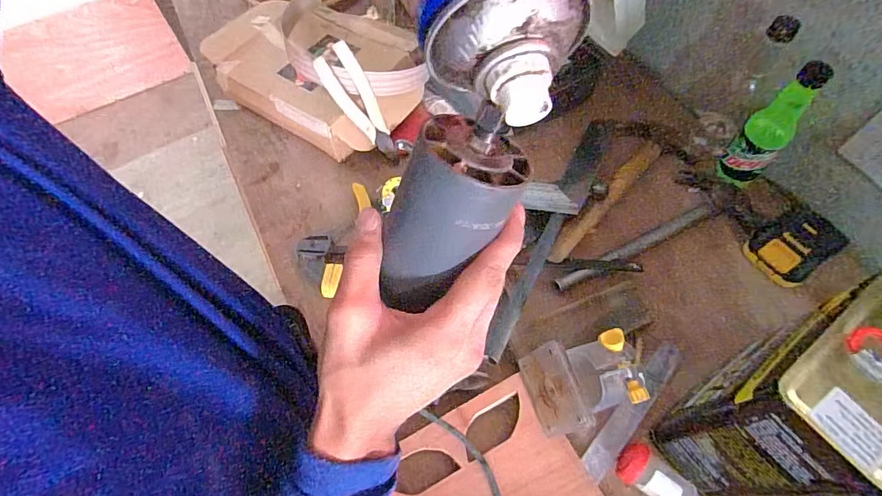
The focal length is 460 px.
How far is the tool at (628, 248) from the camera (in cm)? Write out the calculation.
Opposite edges: (555, 288), (714, 206)
Physical size parallel to the image plane ≈ 24.9 cm
Apparent size = sqrt((714 - 555)^2 + (288 - 206)^2) = 179 px
Distance = focal length * physical size / apparent size = 460 * 24.9 / 179 = 64.0 cm
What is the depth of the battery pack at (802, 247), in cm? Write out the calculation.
Opposite edges: (761, 271), (825, 218)
Physical size parallel to the image plane ≈ 11.0 cm
Apparent size = sqrt((825 - 761)^2 + (271 - 218)^2) = 83 px
Distance = focal length * physical size / apparent size = 460 * 11.0 / 83 = 61.0 cm
